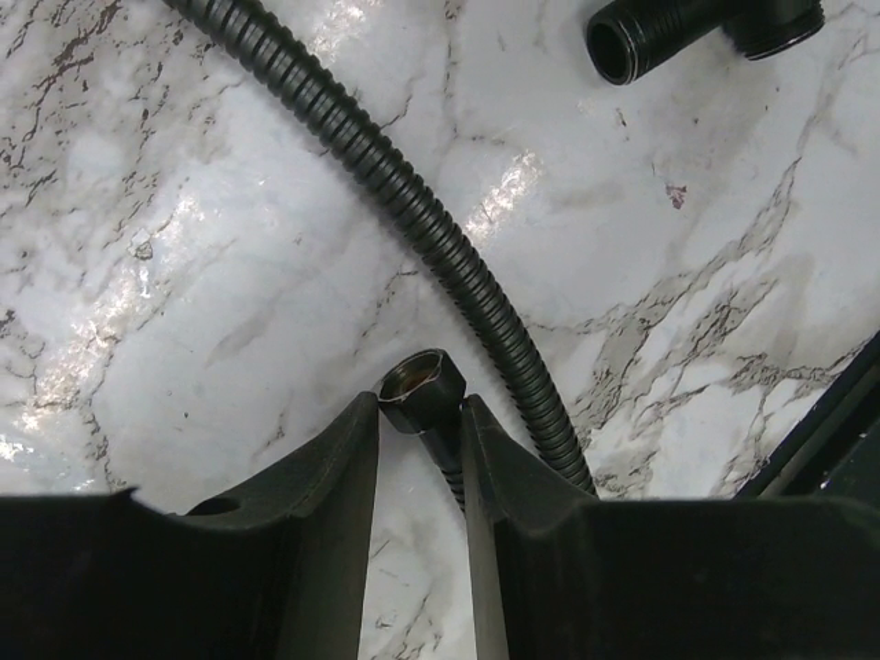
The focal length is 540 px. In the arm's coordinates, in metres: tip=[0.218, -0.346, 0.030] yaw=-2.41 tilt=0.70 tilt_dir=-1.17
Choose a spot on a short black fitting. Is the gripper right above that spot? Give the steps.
Short black fitting: at (422, 391)
Where the gripper would land: (420, 404)
Offset right in the image ≈ -0.001 m
Offset up in the image ≈ 0.005 m
Image right, in the arm's axes = (cos(yaw), sin(yaw)) = (cos(-2.41), sin(-2.41)) = (-0.744, -0.668)
Image up, in the arm's axes = (-sin(yaw), cos(yaw)) = (0.668, -0.744)
Move = offset right · image right + offset up · image up = -0.001 · (-0.744, -0.668) + 0.005 · (0.668, -0.744) = (0.004, -0.003) m
New position = tip + move = (0.218, -0.346) + (0.004, -0.003) = (0.222, -0.349) m
Length of the move = √(0.004² + (-0.003)²) = 0.005 m
Lined up (within 0.02 m)? 0.005 < 0.02, so yes
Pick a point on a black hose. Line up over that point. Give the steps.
Black hose: at (242, 26)
Where the gripper would land: (420, 404)
Offset right in the image ≈ -0.040 m
Offset up in the image ≈ 0.092 m
Image right, in the arm's axes = (cos(yaw), sin(yaw)) = (cos(-2.41), sin(-2.41)) = (-0.744, -0.668)
Image up, in the arm's axes = (-sin(yaw), cos(yaw)) = (0.668, -0.744)
Move = offset right · image right + offset up · image up = -0.040 · (-0.744, -0.668) + 0.092 · (0.668, -0.744) = (0.091, -0.042) m
New position = tip + move = (0.218, -0.346) + (0.091, -0.042) = (0.309, -0.388) m
Length of the move = √(0.091² + (-0.042)²) = 0.100 m
Already lined up (within 0.02 m)? 0.100 ≥ 0.02, so no
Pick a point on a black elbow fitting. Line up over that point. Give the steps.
Black elbow fitting: at (634, 35)
Where the gripper would land: (420, 404)
Offset right in the image ≈ 0.056 m
Offset up in the image ≈ 0.096 m
Image right, in the arm's axes = (cos(yaw), sin(yaw)) = (cos(-2.41), sin(-2.41)) = (-0.744, -0.668)
Image up, in the arm's axes = (-sin(yaw), cos(yaw)) = (0.668, -0.744)
Move = offset right · image right + offset up · image up = 0.056 · (-0.744, -0.668) + 0.096 · (0.668, -0.744) = (0.022, -0.109) m
New position = tip + move = (0.218, -0.346) + (0.022, -0.109) = (0.240, -0.455) m
Length of the move = √(0.022² + (-0.109)²) = 0.111 m
Already lined up (within 0.02 m)? 0.111 ≥ 0.02, so no
